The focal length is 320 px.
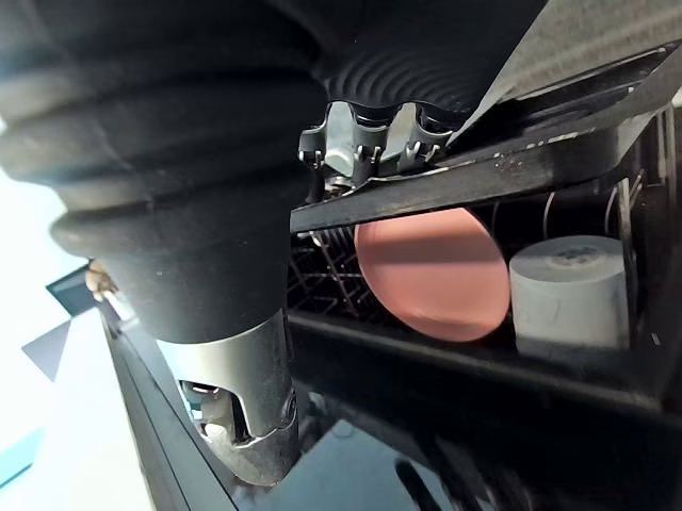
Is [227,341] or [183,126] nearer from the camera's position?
[183,126]

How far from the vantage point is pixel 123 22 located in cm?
3.9

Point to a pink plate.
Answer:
(432, 272)

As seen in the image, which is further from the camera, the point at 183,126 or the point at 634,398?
the point at 634,398

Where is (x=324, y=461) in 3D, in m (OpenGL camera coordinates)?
(-0.004, -0.088, -0.148)

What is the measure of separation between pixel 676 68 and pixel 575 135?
0.170ft

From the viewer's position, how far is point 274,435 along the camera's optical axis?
3.38 inches

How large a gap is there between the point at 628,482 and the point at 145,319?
0.149m

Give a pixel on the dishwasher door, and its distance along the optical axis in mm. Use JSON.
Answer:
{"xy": [480, 176], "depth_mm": 90}

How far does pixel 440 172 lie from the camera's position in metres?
0.099

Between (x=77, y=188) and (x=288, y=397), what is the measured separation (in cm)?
6.5

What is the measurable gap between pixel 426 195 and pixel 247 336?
7.4 centimetres

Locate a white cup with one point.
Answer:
(565, 293)

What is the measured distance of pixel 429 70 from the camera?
0.220 feet

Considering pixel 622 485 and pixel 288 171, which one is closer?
pixel 288 171

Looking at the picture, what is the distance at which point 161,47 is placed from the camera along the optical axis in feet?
0.141

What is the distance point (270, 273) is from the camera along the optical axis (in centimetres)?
6.9

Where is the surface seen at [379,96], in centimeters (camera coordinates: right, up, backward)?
(1.1, 3.9, -7.4)

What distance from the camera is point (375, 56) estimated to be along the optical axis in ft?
0.202

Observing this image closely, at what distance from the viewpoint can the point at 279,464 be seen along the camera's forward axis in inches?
3.54
